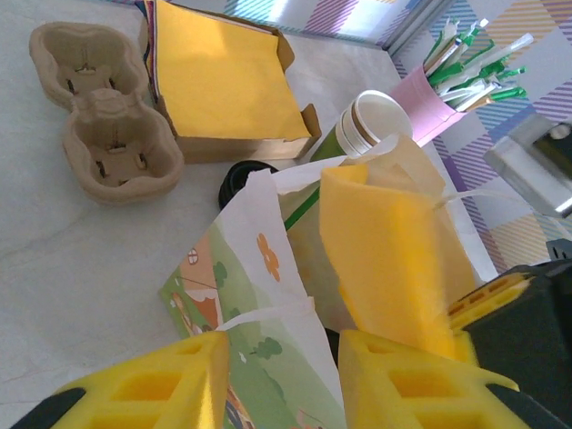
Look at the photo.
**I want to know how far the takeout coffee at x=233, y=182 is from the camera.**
0.423 m

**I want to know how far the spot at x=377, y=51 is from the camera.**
0.790 m

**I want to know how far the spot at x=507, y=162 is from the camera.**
0.148 m

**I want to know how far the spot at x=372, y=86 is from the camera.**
0.720 m

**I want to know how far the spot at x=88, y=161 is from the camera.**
0.336 m

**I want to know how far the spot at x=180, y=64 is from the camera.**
0.459 m

